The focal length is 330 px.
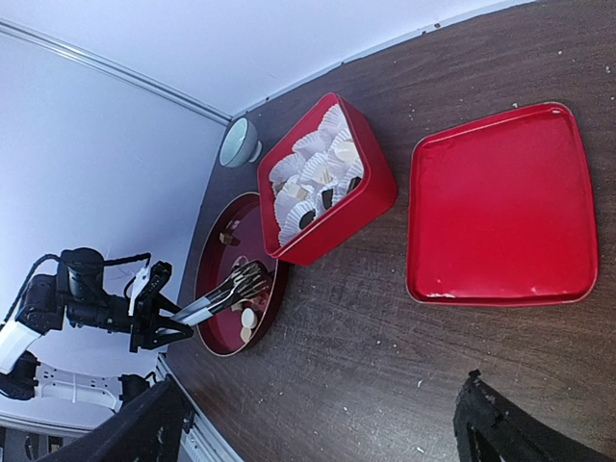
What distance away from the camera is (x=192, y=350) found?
0.667 metres

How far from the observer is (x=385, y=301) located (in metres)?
0.341

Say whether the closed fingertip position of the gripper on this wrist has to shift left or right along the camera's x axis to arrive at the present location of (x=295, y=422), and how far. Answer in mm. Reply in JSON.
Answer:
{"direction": "left", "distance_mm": 25}

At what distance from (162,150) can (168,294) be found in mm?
395

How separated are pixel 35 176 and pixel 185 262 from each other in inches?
18.97

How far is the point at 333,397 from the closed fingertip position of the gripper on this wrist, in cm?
29.8

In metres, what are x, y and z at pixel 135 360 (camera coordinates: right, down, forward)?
(-0.506, 0.375, 0.784)

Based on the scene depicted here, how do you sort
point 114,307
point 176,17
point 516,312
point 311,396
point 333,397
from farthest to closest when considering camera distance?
point 176,17 → point 114,307 → point 311,396 → point 333,397 → point 516,312

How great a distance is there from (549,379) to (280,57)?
2.207ft

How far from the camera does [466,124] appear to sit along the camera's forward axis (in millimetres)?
310

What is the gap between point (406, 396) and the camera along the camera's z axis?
0.935ft

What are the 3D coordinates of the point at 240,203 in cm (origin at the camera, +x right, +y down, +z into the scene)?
(-14.4, -5.0, 63.5)

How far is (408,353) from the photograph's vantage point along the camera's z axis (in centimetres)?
30.0

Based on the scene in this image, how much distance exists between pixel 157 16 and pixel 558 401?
2.767 ft

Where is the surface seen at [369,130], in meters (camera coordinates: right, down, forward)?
(0.073, -0.127, 0.405)

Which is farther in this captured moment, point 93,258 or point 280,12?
point 280,12

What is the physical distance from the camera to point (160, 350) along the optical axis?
82.4cm

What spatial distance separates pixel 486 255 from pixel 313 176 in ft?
0.875

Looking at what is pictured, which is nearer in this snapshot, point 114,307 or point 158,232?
point 114,307

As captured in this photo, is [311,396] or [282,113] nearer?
[311,396]

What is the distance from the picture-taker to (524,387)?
206 mm

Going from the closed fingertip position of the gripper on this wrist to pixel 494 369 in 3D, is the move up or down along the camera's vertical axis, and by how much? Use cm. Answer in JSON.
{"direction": "down", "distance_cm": 6.5}

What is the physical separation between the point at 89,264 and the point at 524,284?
19.83 inches

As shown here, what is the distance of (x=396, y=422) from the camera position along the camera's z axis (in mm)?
283

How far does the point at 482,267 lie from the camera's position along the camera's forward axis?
0.269 m

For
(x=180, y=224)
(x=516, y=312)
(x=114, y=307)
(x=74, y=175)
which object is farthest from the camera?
(x=180, y=224)

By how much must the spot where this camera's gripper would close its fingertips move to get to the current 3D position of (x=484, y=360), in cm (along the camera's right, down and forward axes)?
(14.7, 6.0, 14.9)
